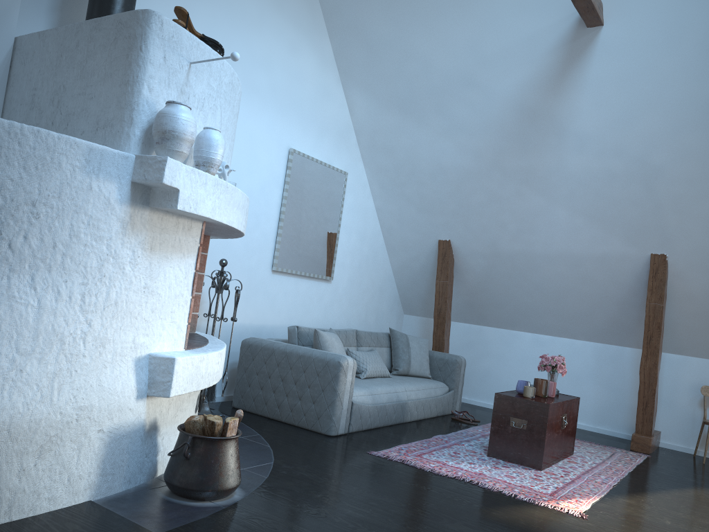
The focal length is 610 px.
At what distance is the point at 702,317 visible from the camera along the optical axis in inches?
232

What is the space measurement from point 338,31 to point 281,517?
4.84 m

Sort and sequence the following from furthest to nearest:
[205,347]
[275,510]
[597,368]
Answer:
1. [597,368]
2. [205,347]
3. [275,510]

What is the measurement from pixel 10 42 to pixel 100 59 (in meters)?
0.90

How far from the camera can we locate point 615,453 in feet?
18.1

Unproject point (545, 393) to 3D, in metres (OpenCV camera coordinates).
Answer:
(1.53, 1.02, 4.92)

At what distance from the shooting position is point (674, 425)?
20.4 ft

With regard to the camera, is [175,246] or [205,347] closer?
[175,246]

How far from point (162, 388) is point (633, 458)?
14.0ft

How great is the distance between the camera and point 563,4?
497 centimetres

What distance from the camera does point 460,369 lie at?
6.53m

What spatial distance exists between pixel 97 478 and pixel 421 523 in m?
1.56

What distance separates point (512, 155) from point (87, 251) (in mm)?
4332

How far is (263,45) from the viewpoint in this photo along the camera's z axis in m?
5.51

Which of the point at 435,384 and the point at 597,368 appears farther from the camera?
the point at 597,368

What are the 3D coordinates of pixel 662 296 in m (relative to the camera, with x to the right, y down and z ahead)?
(2.89, 0.29, 5.74)

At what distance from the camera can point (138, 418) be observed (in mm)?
3014

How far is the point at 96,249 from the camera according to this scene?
278 cm

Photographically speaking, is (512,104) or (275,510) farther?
(512,104)

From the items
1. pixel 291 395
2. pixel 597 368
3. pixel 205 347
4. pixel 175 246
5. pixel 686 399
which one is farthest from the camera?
pixel 597 368

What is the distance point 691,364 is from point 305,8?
5205 millimetres

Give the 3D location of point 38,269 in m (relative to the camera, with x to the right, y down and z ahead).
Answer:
(-1.34, 0.02, 2.60)

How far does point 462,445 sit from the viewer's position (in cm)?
497
